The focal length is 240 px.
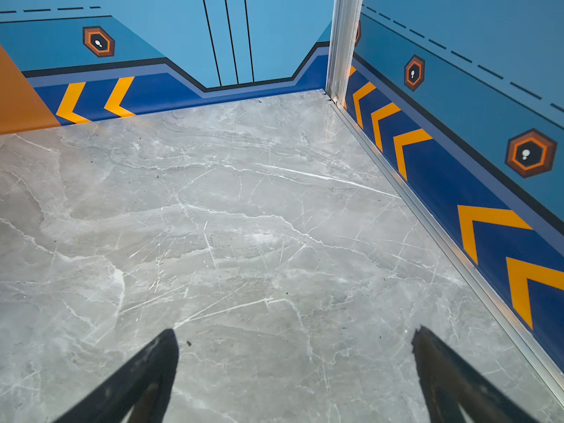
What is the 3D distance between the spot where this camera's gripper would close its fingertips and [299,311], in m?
0.16

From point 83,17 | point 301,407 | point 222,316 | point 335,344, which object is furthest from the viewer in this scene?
point 83,17

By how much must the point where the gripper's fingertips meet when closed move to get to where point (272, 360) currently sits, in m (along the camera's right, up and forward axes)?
(-0.013, -0.079, 0.125)

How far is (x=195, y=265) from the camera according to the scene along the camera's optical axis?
281mm

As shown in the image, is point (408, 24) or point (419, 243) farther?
point (408, 24)

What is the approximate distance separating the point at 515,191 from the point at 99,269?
473mm

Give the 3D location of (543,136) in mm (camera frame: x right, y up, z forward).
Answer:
(255, 68, 213)

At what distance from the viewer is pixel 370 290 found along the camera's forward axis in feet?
0.84

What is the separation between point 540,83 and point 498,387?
0.867ft

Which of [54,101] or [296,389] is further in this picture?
[54,101]

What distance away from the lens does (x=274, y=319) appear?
0.24 metres

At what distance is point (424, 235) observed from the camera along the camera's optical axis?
0.964ft

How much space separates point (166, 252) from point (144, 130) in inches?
10.49

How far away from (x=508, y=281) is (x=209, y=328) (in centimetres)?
35.2

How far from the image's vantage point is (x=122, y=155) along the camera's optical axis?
0.41 m

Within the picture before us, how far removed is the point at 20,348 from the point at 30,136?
0.37 meters

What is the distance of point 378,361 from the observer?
0.707ft

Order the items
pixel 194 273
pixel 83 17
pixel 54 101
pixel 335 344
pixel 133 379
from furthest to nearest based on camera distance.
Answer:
pixel 54 101 → pixel 83 17 → pixel 194 273 → pixel 335 344 → pixel 133 379

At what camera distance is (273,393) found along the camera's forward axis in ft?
0.68

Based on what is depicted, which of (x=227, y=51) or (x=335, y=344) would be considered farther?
(x=227, y=51)

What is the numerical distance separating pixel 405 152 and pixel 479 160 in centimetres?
13.3

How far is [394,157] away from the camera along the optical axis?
1.428 feet

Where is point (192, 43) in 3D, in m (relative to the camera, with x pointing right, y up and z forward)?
(-0.167, 0.298, 0.451)

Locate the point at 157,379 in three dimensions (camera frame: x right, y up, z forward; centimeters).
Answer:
(-4.2, -5.4, 8.6)

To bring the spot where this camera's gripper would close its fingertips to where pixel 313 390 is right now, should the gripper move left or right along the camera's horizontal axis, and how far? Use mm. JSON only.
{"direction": "right", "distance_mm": 23}

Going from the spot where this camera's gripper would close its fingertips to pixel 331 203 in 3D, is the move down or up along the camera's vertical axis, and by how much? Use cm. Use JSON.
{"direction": "up", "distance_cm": 5.9}

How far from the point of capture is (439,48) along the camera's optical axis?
0.30m
